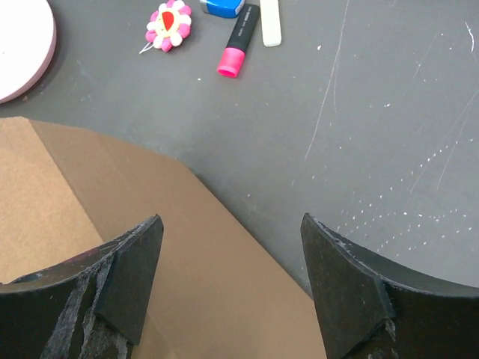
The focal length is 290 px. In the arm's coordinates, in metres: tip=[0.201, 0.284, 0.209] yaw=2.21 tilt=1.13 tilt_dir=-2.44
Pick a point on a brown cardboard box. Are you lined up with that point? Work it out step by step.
Brown cardboard box: at (77, 187)
Spot straight below the gripper: (256, 240)
Error right in the picture ~ -0.080 m
Error up in the picture ~ 0.017 m
Picture right, in the arm's axes = (cos(yaw), sin(yaw)) = (cos(2.21), sin(2.21)) = (-0.597, 0.803)
Picture up, in the arm's axes = (-sin(yaw), cos(yaw)) = (-0.803, -0.597)
Move = error right * picture right + error up * picture up = -0.080 * (-0.597, 0.803) + 0.017 * (-0.803, -0.597) = (0.034, -0.074) m
New position = tip + move = (0.201, 0.284) + (0.034, -0.074) = (0.235, 0.210) m
Length of the move = sqrt(0.034**2 + (-0.074)**2) = 0.081 m
Lined up (within 0.02 m)? 0.081 >= 0.02, so no
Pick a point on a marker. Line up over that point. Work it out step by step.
Marker: at (232, 60)
Spot straight below the gripper: (256, 240)
Error right in the picture ~ -0.026 m
Error up in the picture ~ 0.221 m
Picture right, in the arm's axes = (cos(yaw), sin(yaw)) = (cos(2.21), sin(2.21)) = (-0.597, 0.803)
Picture up, in the arm's axes = (-sin(yaw), cos(yaw)) = (-0.803, -0.597)
Move = error right * picture right + error up * picture up = -0.026 * (-0.597, 0.803) + 0.221 * (-0.803, -0.597) = (-0.162, -0.153) m
New position = tip + move = (0.201, 0.284) + (-0.162, -0.153) = (0.039, 0.131) m
Length of the move = sqrt((-0.162)**2 + (-0.153)**2) = 0.223 m
Lined up to begin with (within 0.02 m)? 0.223 >= 0.02, so no
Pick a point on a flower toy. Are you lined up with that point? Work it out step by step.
Flower toy: at (168, 26)
Spot straight below the gripper: (256, 240)
Error right in the picture ~ -0.111 m
Error up in the picture ~ 0.277 m
Picture right, in the arm's axes = (cos(yaw), sin(yaw)) = (cos(2.21), sin(2.21)) = (-0.597, 0.803)
Picture up, in the arm's axes = (-sin(yaw), cos(yaw)) = (-0.803, -0.597)
Move = error right * picture right + error up * picture up = -0.111 * (-0.597, 0.803) + 0.277 * (-0.803, -0.597) = (-0.156, -0.255) m
New position = tip + move = (0.201, 0.284) + (-0.156, -0.255) = (0.045, 0.029) m
Length of the move = sqrt((-0.156)**2 + (-0.255)**2) = 0.299 m
Lined up (within 0.02 m)? 0.299 >= 0.02, so no
